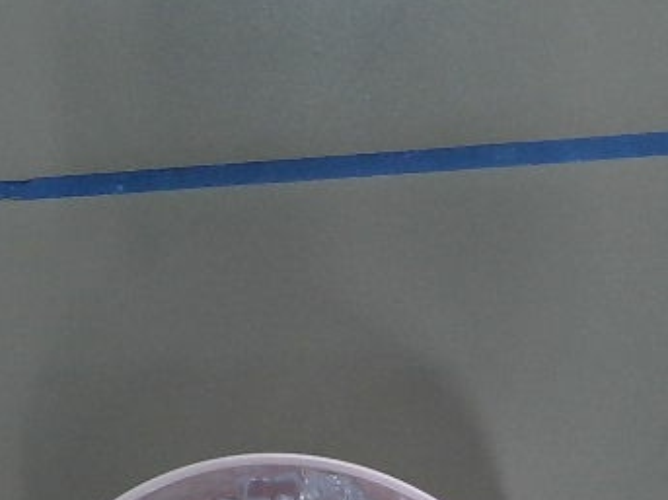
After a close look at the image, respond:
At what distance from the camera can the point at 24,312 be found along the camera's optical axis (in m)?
0.40

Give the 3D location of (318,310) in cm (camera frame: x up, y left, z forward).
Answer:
(-2.6, 0.7, 39.5)

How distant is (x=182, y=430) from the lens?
391 millimetres

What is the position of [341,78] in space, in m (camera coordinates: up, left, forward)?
(0.076, -0.003, 0.403)

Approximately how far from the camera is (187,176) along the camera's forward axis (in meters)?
0.40

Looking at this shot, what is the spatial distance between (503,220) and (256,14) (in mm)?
143

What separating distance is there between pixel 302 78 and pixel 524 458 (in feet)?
0.62

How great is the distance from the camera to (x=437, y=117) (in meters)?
0.40

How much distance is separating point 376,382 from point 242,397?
59 millimetres

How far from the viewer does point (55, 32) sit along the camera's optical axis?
0.41m

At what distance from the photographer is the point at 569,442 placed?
0.39 metres

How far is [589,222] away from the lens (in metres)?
0.40

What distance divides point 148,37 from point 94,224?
8.9 centimetres

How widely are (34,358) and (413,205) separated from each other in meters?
0.18

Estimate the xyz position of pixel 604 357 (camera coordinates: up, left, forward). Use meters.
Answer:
(-0.045, -0.113, 0.391)

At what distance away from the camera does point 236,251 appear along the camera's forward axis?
1.304ft

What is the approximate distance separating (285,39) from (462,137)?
9.0cm

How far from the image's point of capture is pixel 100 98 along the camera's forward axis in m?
0.40
